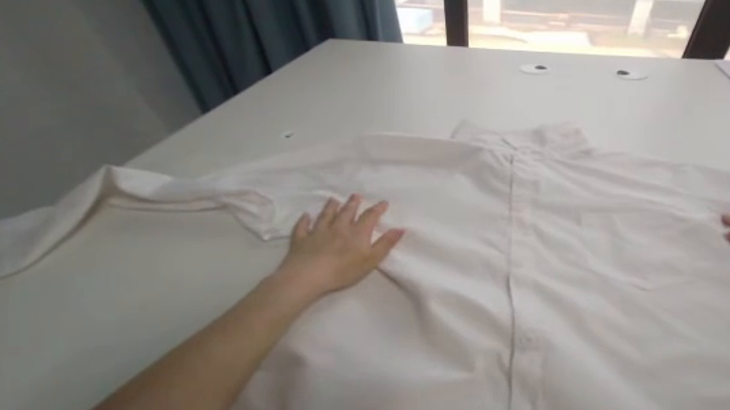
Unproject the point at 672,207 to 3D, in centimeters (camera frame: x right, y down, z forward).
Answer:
(34.0, 0.6, 40.4)

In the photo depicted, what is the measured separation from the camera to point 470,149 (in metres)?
0.549

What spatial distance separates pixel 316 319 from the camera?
37.7cm

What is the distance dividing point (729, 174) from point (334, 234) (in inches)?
19.46

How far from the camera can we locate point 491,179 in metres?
0.496

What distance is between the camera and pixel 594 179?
46.7 cm

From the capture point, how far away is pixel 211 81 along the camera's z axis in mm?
1467

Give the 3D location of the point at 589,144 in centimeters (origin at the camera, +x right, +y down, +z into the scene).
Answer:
(30.9, -11.3, 53.3)

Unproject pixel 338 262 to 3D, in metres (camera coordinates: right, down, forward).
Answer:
(-0.018, 0.066, 0.401)

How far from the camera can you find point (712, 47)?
40.11 inches

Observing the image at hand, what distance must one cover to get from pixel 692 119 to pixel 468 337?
580mm

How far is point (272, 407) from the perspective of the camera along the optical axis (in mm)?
324

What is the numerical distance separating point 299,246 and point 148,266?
15.4cm

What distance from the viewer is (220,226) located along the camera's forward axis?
0.526 metres

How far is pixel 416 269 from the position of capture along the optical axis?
411mm
